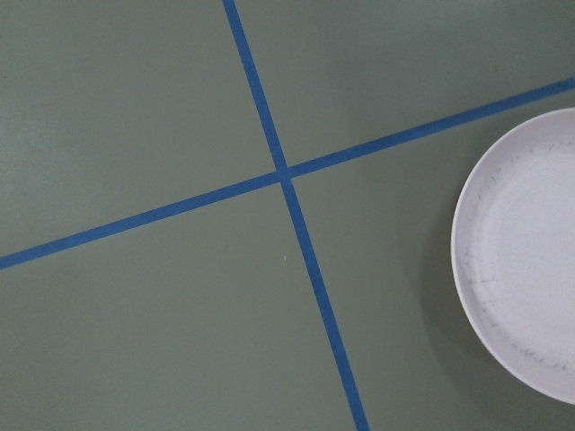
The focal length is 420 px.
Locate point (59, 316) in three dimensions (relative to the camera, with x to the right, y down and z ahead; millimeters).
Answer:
(-188, 81, 344)

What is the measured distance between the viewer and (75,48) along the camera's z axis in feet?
1.201

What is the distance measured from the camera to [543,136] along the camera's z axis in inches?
13.30

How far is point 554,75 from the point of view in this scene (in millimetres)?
359

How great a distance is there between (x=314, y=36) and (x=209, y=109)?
0.367 ft

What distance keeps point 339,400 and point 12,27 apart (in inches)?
16.83

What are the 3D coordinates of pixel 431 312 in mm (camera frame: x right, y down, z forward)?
(117, 77, 342)

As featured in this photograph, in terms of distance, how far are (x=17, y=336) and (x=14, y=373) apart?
30 millimetres

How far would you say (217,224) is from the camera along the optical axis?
0.350 metres

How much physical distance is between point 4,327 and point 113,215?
0.416 ft

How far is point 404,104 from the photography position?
0.359 meters

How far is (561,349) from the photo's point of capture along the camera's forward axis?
327mm

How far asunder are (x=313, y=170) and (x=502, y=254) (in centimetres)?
16.9

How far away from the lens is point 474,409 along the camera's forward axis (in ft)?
1.094

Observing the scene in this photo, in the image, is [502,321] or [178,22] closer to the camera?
[502,321]

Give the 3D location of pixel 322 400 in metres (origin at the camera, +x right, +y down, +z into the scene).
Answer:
(0.027, 0.146, 0.335)

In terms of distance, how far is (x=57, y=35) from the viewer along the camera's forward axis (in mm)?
368

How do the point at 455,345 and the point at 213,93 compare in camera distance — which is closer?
the point at 455,345

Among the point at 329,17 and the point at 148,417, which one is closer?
the point at 148,417

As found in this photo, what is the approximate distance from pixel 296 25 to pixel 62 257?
11.10 inches

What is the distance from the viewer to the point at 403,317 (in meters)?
0.341
